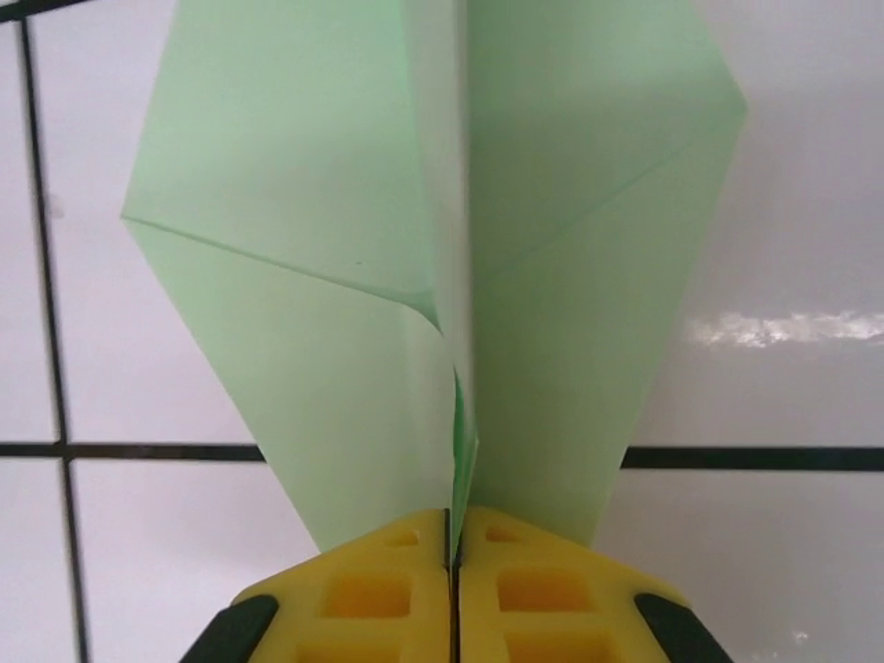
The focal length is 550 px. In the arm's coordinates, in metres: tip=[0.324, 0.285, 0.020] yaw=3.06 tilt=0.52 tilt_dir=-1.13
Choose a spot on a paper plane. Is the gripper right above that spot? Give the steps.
Paper plane: at (442, 249)
Spot straight below the gripper: (464, 524)
Gap right in the image ~ -0.003 m
Gap up in the image ~ 0.050 m
Image right, in the arm's axes = (cos(yaw), sin(yaw)) = (cos(3.06), sin(3.06)) = (-0.997, 0.082)
Image up, in the arm's axes = (-sin(yaw), cos(yaw)) = (-0.082, -0.997)
Move = gap right * image right + gap up * image up = -0.003 * (-0.997, 0.082) + 0.050 * (-0.082, -0.997) = (-0.001, -0.050) m
Target = tip + move = (0.324, 0.285) + (-0.001, -0.050) = (0.323, 0.235) m
Length of the move = sqrt((-0.001)**2 + (-0.050)**2) = 0.050 m
Lined up (within 0.02 m)? 0.050 >= 0.02, so no
